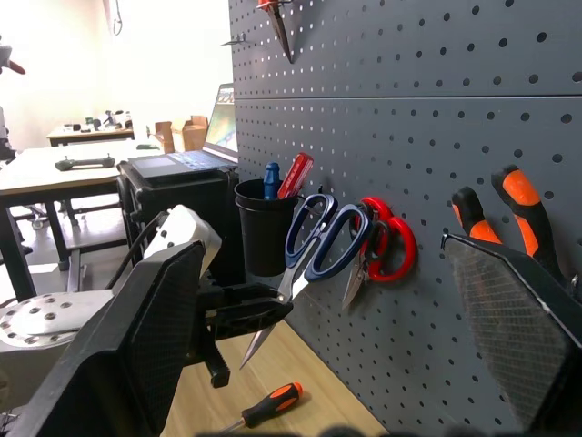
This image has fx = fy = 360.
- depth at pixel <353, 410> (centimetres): 46.1
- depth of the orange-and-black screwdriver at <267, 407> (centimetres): 45.2
